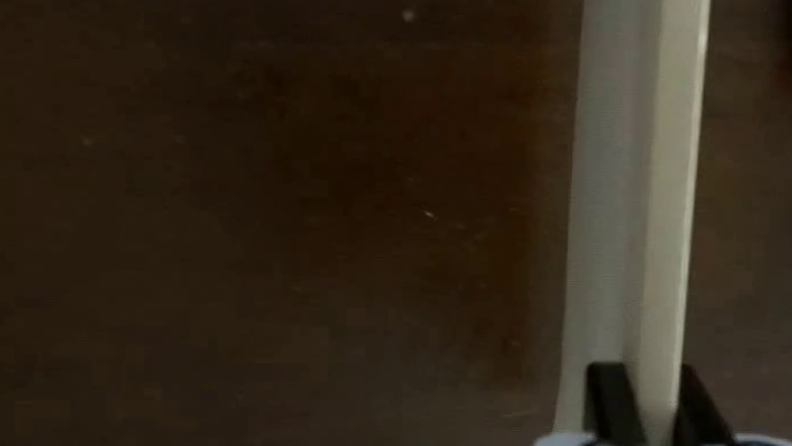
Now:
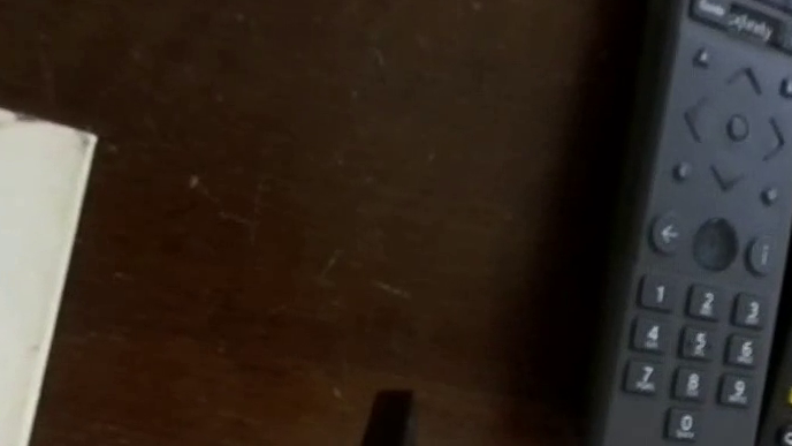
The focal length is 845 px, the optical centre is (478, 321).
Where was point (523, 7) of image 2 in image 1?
out of view
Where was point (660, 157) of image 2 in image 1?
out of view
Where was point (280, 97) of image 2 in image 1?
out of view
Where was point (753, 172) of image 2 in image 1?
out of view
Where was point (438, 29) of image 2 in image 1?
out of view
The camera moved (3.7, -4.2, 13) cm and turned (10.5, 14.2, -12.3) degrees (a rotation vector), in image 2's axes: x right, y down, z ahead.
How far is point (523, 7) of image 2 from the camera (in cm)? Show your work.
Same point in image 1: out of view, so can't triangulate
Estimated depth ~ 19.3 cm
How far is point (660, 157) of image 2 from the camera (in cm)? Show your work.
Same point in image 1: out of view, so can't triangulate
Estimated depth ~ 18.5 cm
